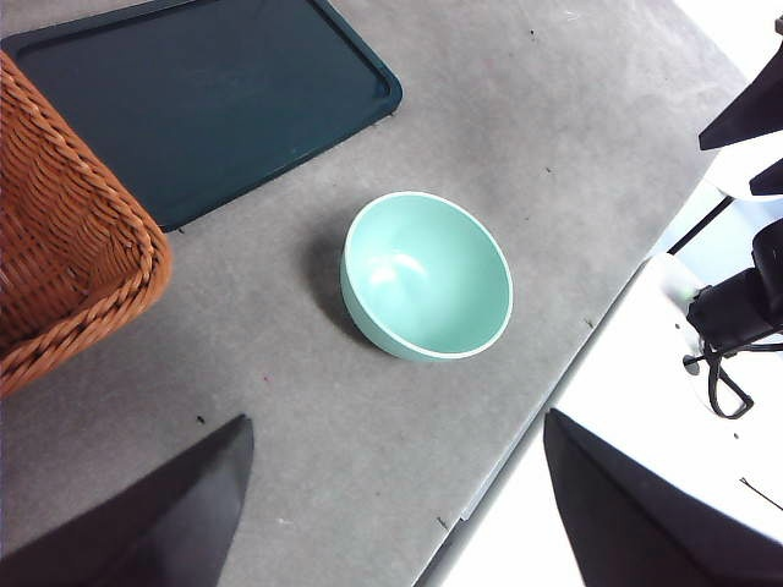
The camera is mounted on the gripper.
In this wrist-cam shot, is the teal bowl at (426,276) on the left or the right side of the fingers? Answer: right
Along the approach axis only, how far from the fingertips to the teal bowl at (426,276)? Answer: around 29.2 cm
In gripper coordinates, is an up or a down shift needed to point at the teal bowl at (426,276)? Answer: down
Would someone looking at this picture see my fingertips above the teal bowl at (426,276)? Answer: no
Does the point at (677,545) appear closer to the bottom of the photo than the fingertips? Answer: yes
